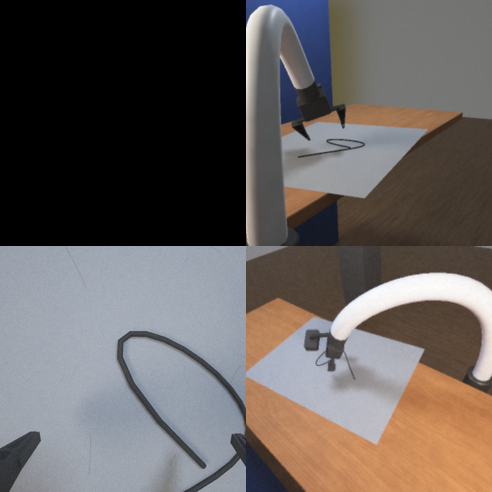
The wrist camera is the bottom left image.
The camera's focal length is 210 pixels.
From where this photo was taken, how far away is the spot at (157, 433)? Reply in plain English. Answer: Along the camera's viewing axis, the spot at (157, 433) is 15.7 cm out.
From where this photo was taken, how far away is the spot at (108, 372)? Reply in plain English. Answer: Along the camera's viewing axis, the spot at (108, 372) is 15.2 cm out.
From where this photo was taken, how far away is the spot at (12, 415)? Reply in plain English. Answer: Along the camera's viewing axis, the spot at (12, 415) is 13.6 cm out.
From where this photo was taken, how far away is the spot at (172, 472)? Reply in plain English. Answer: Along the camera's viewing axis, the spot at (172, 472) is 15.7 cm out.
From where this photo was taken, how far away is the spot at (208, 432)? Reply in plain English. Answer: Along the camera's viewing axis, the spot at (208, 432) is 16.8 cm out.
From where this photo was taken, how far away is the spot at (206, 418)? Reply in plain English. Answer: Along the camera's viewing axis, the spot at (206, 418) is 16.8 cm out.
